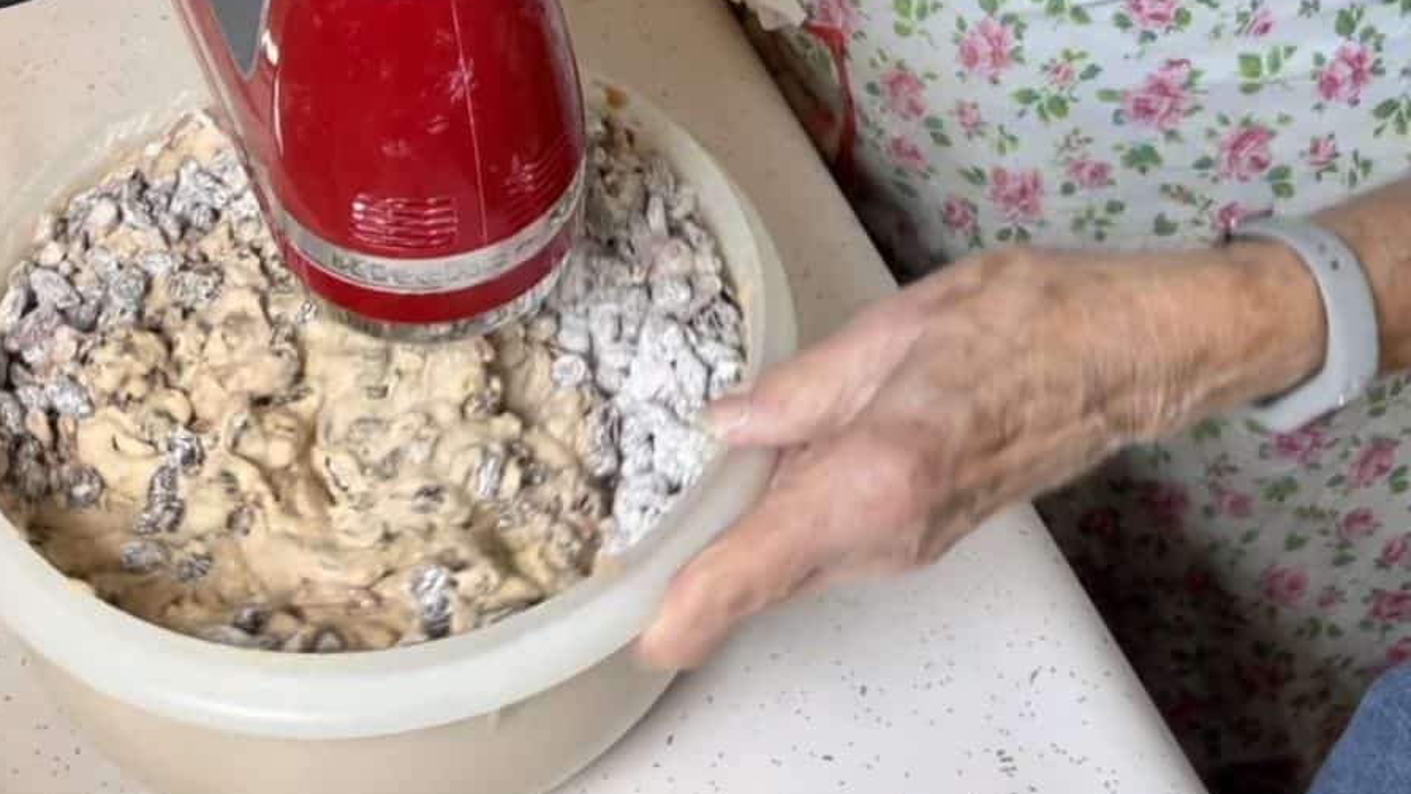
What distance is the bowl rim at (361,674) from the camera at?
74.2 centimetres

